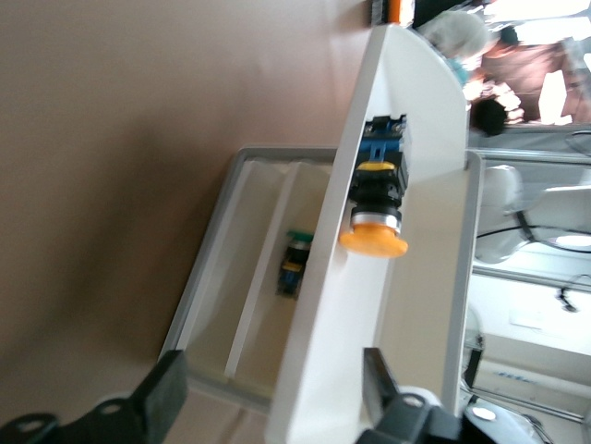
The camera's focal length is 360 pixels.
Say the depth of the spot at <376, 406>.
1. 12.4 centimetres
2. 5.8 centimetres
1
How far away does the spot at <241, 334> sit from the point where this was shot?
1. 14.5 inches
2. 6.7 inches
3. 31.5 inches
1
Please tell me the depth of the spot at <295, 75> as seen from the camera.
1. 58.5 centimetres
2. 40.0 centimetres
1
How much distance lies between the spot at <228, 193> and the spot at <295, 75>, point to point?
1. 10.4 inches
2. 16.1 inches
1
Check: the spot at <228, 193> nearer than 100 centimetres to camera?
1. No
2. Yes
2
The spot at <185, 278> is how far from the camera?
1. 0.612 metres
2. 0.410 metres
2
